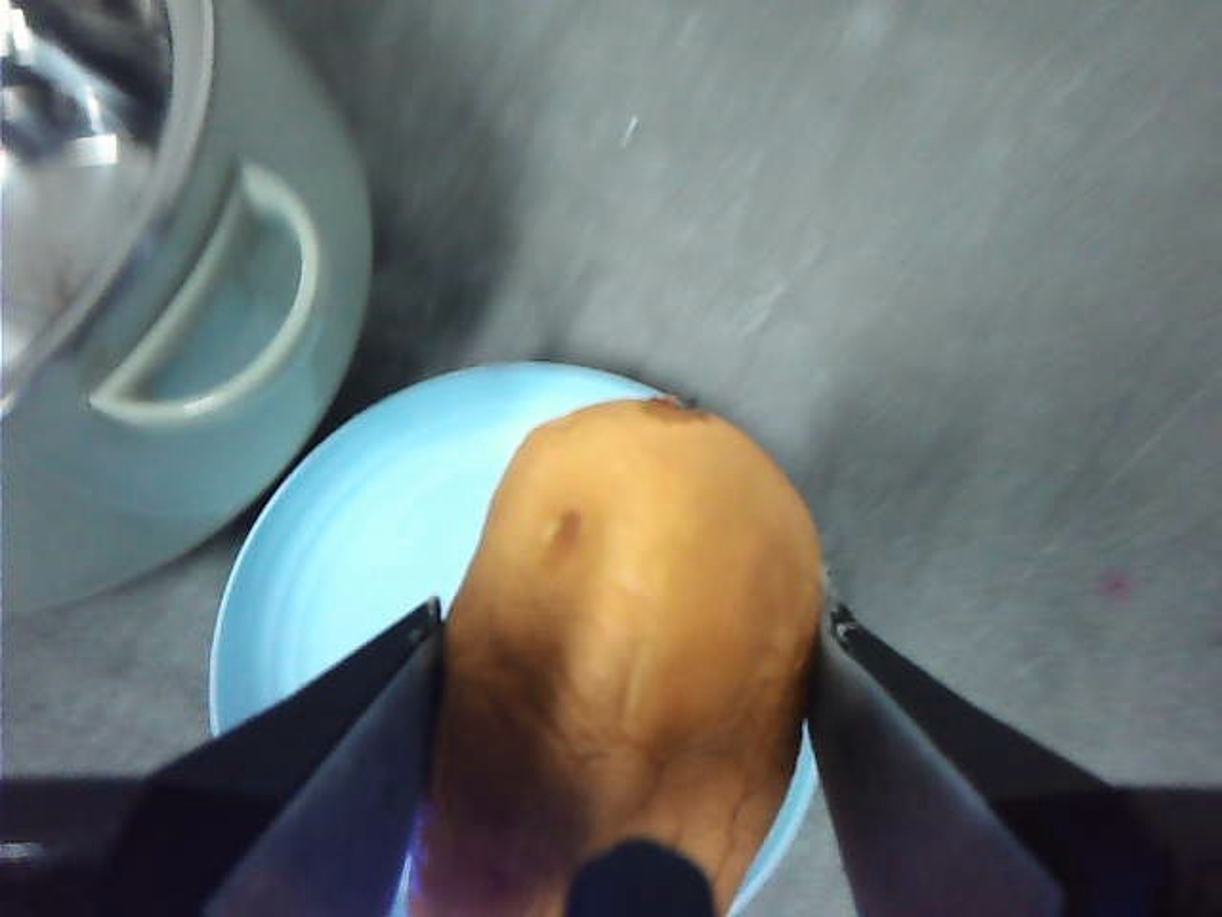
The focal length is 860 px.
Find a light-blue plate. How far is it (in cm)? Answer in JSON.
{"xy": [367, 533], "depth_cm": 30.9}
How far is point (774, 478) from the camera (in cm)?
11.6
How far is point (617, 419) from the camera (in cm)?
11.3
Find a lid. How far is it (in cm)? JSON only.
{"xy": [90, 67], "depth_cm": 31.9}
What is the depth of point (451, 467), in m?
0.314
